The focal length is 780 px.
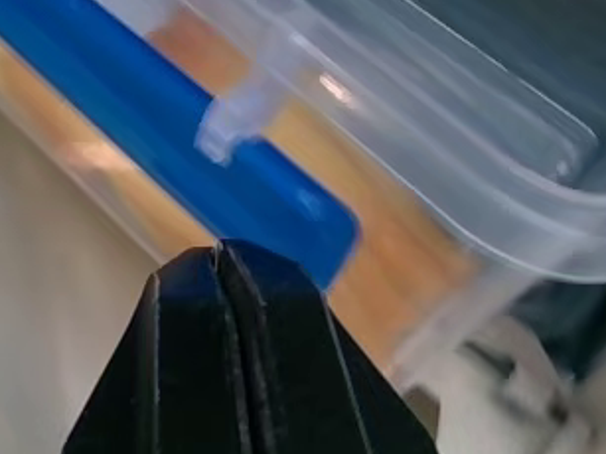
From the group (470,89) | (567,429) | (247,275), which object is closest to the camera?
(247,275)

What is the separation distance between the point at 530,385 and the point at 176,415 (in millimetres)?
116

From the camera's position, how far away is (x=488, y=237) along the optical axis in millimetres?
104

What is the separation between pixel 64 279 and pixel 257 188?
0.097 m

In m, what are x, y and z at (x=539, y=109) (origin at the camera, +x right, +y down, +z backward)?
(0.064, -0.033, -0.227)

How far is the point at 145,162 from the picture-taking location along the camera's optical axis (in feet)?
0.378

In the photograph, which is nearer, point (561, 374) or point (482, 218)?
point (482, 218)

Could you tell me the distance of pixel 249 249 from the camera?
3.58 inches

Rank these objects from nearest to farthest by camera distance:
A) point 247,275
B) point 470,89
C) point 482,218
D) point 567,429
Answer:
point 247,275 < point 482,218 < point 567,429 < point 470,89

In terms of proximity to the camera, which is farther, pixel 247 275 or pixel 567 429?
pixel 567 429

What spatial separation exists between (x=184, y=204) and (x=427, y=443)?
0.057 metres

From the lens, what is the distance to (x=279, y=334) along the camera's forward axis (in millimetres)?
70

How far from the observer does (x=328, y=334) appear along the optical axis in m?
0.073

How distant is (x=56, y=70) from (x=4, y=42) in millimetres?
14

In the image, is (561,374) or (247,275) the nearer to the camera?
(247,275)

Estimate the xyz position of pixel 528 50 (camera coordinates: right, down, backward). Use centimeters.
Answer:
(6.6, -5.3, -24.3)

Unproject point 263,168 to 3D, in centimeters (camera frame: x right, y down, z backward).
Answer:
(-0.6, -0.8, -10.6)

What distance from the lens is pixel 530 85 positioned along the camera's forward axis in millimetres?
233

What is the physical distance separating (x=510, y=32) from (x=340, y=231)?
0.164m

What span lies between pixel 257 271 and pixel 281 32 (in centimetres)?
4.4

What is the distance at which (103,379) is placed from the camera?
0.069 meters

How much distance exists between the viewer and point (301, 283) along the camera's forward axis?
0.082 meters

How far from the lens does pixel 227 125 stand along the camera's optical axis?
10.7 cm
